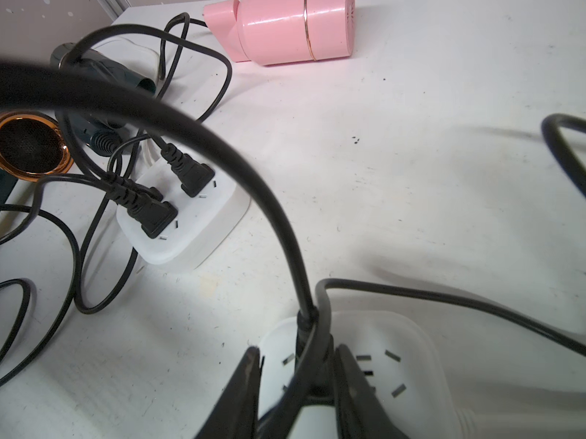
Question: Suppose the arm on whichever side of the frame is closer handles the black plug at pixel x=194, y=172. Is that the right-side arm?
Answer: No

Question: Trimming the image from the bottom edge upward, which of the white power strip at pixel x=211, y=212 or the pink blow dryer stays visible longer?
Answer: The pink blow dryer

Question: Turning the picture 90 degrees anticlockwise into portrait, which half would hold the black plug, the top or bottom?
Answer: Bottom

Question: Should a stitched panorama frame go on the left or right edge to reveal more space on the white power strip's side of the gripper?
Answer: Left

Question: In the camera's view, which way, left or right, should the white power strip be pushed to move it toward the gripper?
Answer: Right

